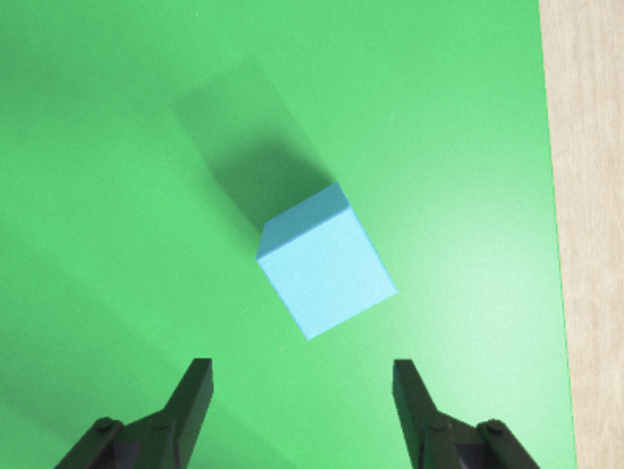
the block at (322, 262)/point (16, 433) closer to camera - The block at (322, 262).
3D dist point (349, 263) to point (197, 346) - 5.9 inches.
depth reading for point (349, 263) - 9.6 inches.
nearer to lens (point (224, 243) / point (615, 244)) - Point (224, 243).
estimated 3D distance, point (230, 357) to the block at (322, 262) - 5.4 inches.
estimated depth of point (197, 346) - 13.3 inches.
